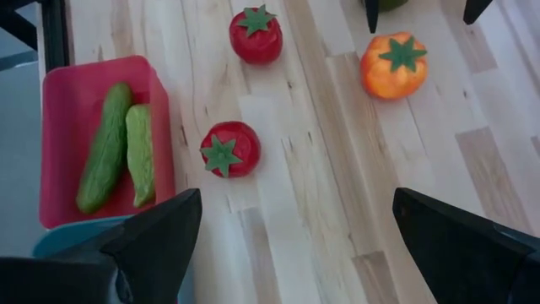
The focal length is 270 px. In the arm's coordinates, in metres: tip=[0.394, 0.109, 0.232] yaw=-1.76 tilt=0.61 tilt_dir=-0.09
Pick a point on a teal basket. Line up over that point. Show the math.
Teal basket: at (64, 236)
Spot straight below the gripper: (295, 220)
Offset right in the image ≈ -0.235 m
Offset up in the image ≈ -0.018 m
Image right, in the arm's axes = (cos(yaw), sin(yaw)) = (cos(-1.76), sin(-1.76)) = (-0.188, -0.982)
Image up, in the arm's axes = (-sin(yaw), cos(yaw)) = (0.982, -0.188)
Move = offset right × image right + offset up × image up = -0.235 × (-0.188, -0.982) + (-0.018) × (0.982, -0.188) = (0.027, 0.234) m
Goal = tip + move = (0.394, 0.109) + (0.027, 0.234) = (0.421, 0.343) m
Distance to move = √(0.027² + 0.234²) = 0.236 m
Lined up to begin with (within 0.02 m)? 0.236 ≥ 0.02, so no
